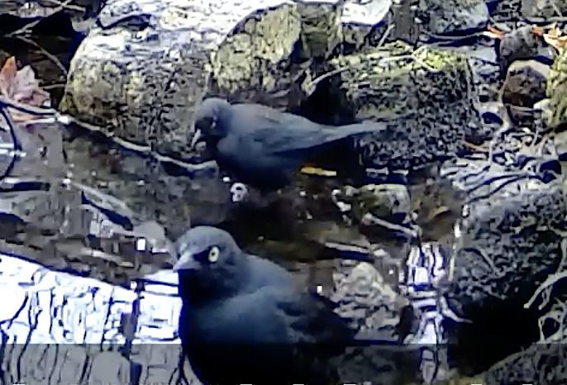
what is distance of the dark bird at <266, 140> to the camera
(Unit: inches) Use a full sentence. Looking through the camera, the dark bird at <266, 140> is about 63.1 in away.
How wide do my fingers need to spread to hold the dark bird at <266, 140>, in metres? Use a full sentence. To grasp the dark bird at <266, 140>, the gripper must open about 0.092 m.
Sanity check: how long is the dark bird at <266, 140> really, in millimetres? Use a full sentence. End to end, the dark bird at <266, 140> spans about 210 mm.
